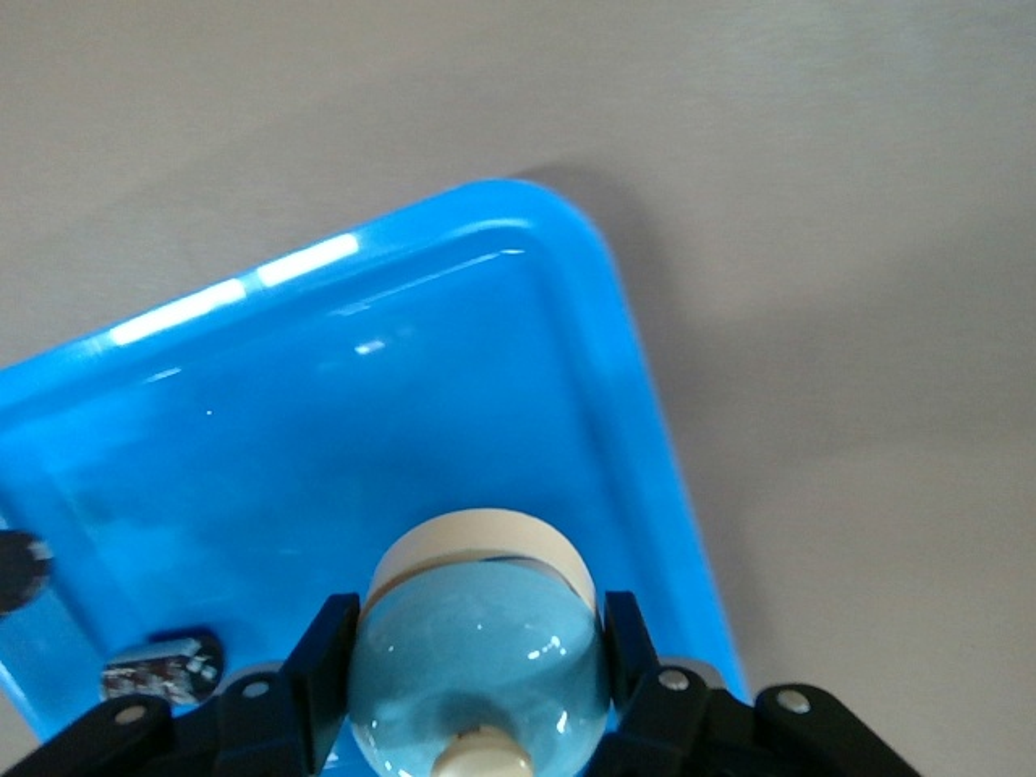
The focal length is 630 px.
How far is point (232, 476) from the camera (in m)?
0.265
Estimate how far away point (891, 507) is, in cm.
23.4
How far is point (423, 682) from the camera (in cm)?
11.7
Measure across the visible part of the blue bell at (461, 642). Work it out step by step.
Real size ≈ 5.2 cm
Opposite edges: (355, 642), (602, 642)
Apparent size = 602 − 355 = 247 px
